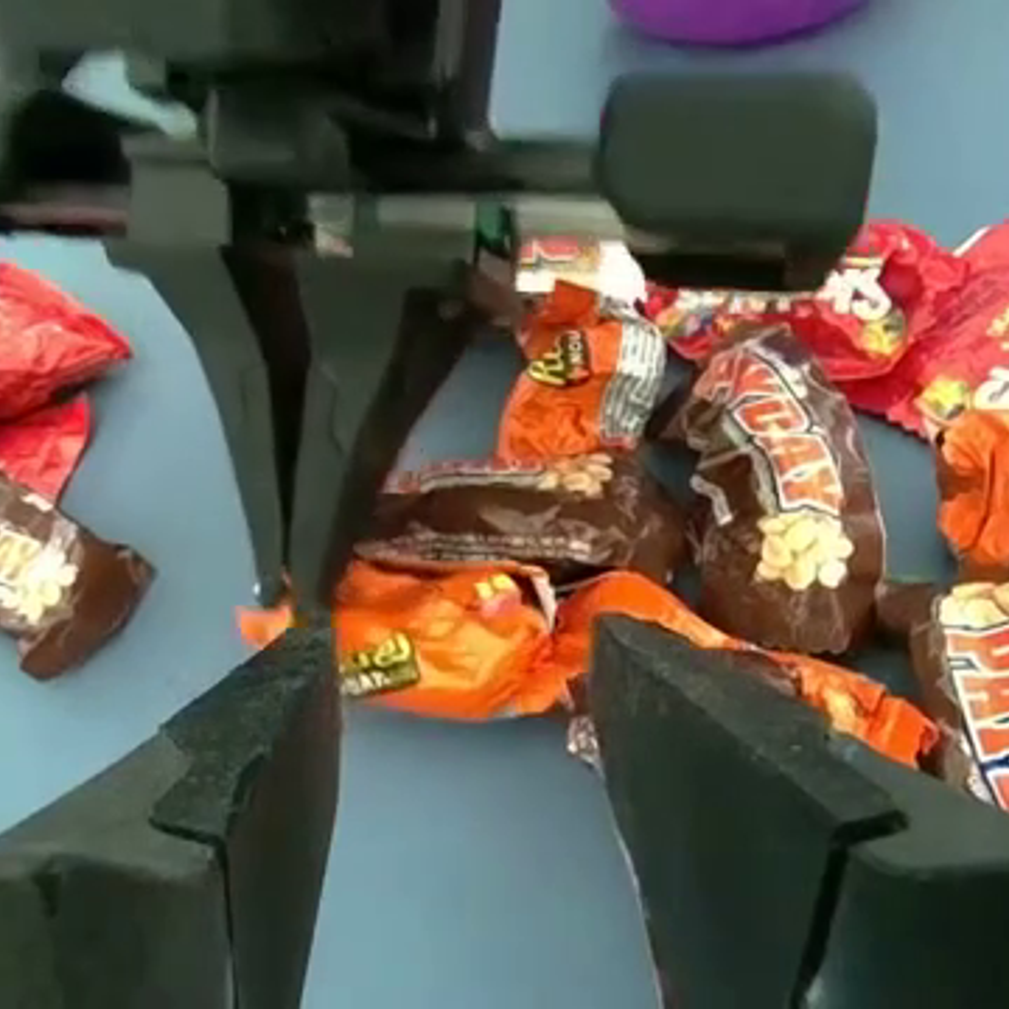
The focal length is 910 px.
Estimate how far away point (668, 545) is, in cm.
19.1
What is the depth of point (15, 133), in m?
0.174
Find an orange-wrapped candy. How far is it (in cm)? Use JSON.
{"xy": [441, 629], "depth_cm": 18.0}
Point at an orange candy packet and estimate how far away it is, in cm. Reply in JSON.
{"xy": [595, 354], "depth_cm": 22.6}
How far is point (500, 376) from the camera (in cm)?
25.9
